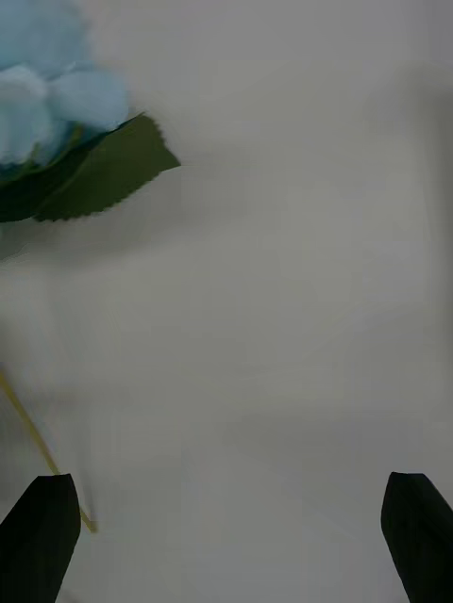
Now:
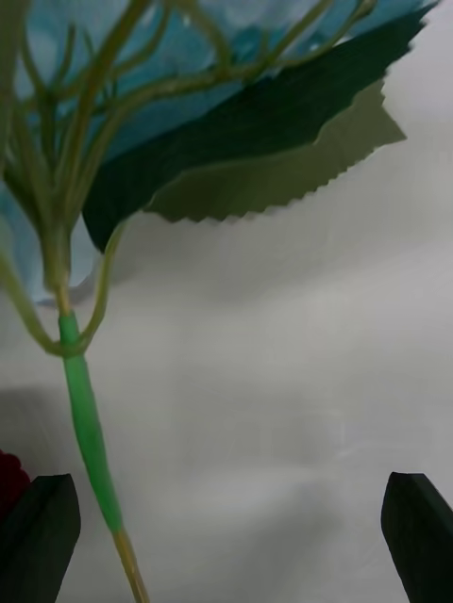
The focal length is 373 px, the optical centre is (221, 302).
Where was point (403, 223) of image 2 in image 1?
[185, 216]
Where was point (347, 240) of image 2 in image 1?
[150, 227]
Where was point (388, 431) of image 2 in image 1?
[179, 338]
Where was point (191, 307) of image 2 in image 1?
[59, 266]
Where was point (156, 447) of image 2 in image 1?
[45, 341]
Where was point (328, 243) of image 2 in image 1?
[138, 228]
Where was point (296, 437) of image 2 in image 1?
[124, 339]
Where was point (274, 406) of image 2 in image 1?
[110, 321]
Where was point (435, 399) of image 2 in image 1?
[208, 320]
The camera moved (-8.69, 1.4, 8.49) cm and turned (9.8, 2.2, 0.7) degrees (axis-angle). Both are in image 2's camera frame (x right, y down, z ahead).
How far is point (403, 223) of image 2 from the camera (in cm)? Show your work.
Same point in image 1: (185, 216)
Lens distortion: small
With the camera's turn undone = (185, 216) rotated by (-9.8, -2.2, -0.7) degrees = (171, 282)
Shift in x = 171 - 403 = -232 px
Pixels from centre = 171 - 221 = -50 px
Depth = (focal length * move right - pixels from centre * move ahead) / shift = (373 * (-8.69) - (-50) * 8.49) / (-232) = (-3241.37 - (-424.5)) / (-232) = -2816.87 / (-232) = 12.1 cm
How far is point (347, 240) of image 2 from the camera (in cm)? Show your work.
Same point in image 1: (150, 227)
Lens distortion: small
With the camera's turn undone = (150, 227) rotated by (-9.8, -2.2, -0.7) degrees = (136, 292)
Shift in x = 136 - 347 = -211 px
Pixels from centre = 136 - 221 = -85 px
Depth = (focal length * move right - pixels from centre * move ahead) / shift = (373 * (-8.69) - (-85) * 8.49) / (-211) = (-3241.37 - (-721.65)) / (-211) = -2519.72 / (-211) = 11.9 cm
